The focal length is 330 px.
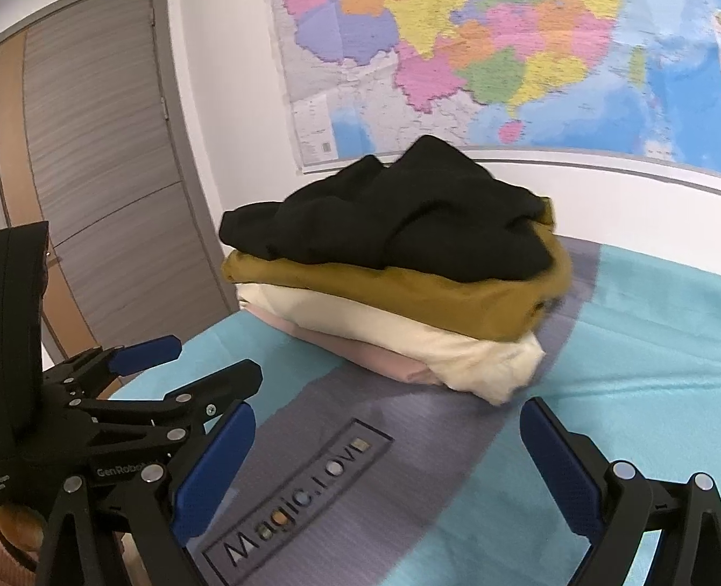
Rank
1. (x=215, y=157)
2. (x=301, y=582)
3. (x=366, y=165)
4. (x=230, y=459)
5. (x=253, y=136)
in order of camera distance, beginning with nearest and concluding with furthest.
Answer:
(x=230, y=459)
(x=301, y=582)
(x=366, y=165)
(x=253, y=136)
(x=215, y=157)

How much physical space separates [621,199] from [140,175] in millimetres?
1487

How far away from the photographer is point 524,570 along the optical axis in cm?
11.3

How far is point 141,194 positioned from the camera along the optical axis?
1.11 metres

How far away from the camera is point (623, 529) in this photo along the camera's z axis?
0.04 m

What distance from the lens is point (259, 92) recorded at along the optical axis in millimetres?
733

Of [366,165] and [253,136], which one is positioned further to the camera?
[253,136]

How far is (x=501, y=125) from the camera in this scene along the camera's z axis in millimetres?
344

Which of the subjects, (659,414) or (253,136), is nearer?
(659,414)

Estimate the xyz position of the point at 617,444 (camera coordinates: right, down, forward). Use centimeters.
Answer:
(17.5, 10.1, 15.8)

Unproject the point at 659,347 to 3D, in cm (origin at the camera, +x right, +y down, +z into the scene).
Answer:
(27.8, 4.6, 21.2)

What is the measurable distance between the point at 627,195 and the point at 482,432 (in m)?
0.29

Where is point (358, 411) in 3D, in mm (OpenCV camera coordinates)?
(-3, 93, 250)

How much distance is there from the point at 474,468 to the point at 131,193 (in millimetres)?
1453

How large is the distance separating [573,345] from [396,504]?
0.21m

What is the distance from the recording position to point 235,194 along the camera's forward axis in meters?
1.20

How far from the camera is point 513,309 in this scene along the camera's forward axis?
203mm

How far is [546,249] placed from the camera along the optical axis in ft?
0.72

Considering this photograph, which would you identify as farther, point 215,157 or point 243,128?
point 215,157

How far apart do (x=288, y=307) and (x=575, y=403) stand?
0.28 metres

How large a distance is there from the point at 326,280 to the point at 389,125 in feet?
1.09

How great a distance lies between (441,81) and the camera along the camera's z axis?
373 mm

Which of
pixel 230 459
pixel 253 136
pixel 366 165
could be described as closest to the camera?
pixel 230 459
